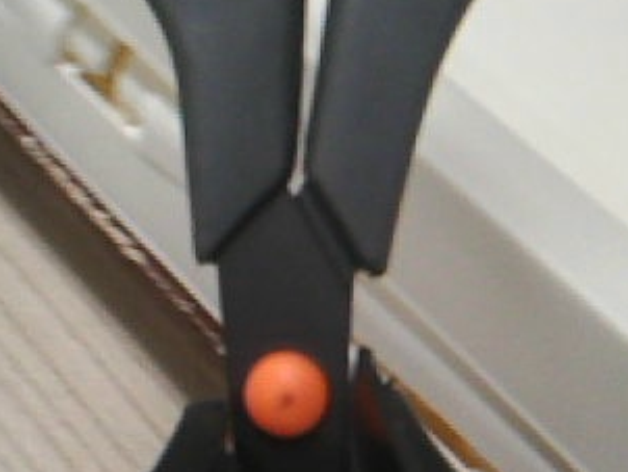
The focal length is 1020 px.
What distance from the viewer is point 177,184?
0.856ft

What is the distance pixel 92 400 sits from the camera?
346 millimetres

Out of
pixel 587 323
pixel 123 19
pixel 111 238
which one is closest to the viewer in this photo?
pixel 587 323

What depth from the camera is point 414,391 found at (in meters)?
0.24

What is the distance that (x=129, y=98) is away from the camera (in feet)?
0.86

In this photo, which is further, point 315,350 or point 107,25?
point 107,25

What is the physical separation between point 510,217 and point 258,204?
9.9 centimetres

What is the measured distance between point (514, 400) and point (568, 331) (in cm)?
2.6

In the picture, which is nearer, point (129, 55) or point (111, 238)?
point (129, 55)

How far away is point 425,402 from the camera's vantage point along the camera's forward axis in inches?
9.33

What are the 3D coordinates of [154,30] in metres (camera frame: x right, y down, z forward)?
(-0.037, -0.047, 0.233)

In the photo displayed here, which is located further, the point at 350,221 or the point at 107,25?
the point at 107,25

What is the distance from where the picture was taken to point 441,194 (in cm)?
19.9

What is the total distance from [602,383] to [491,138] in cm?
5.1

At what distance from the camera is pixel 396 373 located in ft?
0.78

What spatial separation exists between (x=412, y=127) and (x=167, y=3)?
27 mm

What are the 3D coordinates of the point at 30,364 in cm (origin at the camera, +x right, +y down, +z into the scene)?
(-9.6, 4.4, 34.6)

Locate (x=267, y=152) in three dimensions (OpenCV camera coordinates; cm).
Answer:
(-0.5, -0.8, 10.4)

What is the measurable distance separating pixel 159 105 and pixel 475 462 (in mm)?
114

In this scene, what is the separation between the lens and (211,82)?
0.10 metres

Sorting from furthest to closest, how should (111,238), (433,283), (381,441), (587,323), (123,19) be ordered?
(111,238), (123,19), (433,283), (587,323), (381,441)

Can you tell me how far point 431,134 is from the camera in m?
0.20
